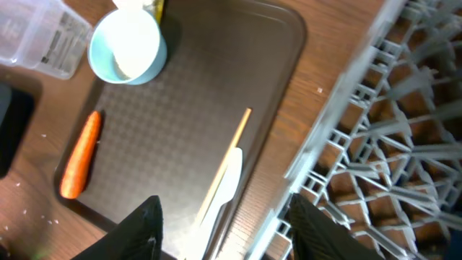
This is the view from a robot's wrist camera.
What's the camera depth reading for the orange carrot @ (74, 178) in cm?
Answer: 35.9 centimeters
Need the orange carrot @ (74, 178)'s length. Give it in cm.
Answer: 13.9 centimeters
